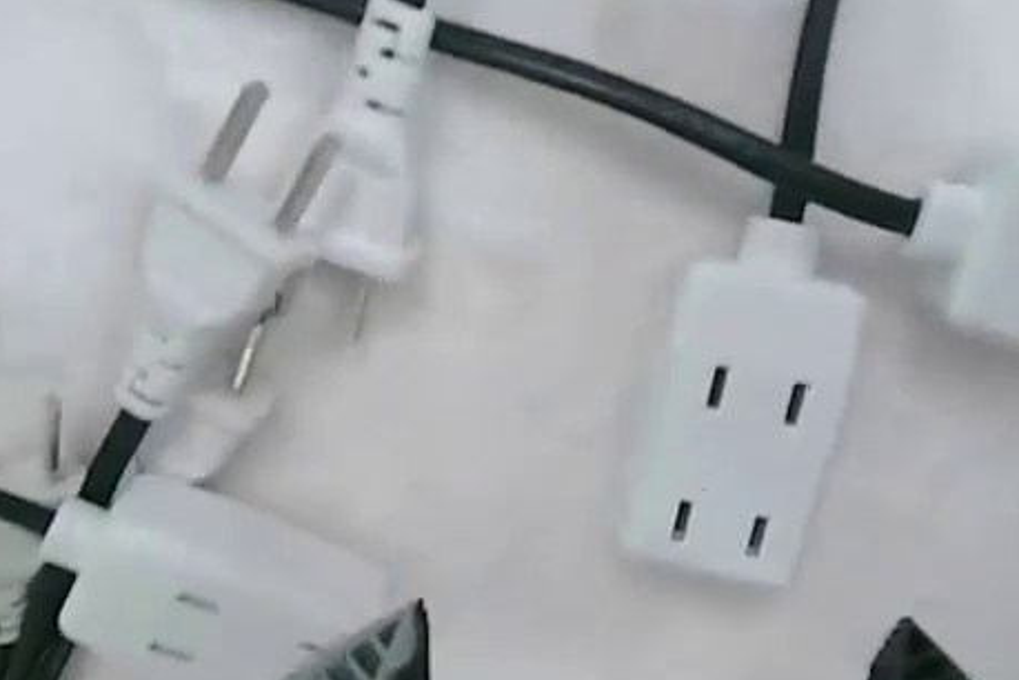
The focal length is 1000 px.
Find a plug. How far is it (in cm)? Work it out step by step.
Location: (758, 365)
Opposite edges: (706, 572), (791, 224)
Apparent size = √((791 − 706)² + (572 − 224)²) = 358 px
Actual size ≈ 6.0 cm
Distance from the camera = focal length × actual size / apparent size = 1000 × 6.0 / 358 = 16.8 cm
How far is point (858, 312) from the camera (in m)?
0.16
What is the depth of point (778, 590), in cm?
18.7
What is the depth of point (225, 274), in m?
0.17
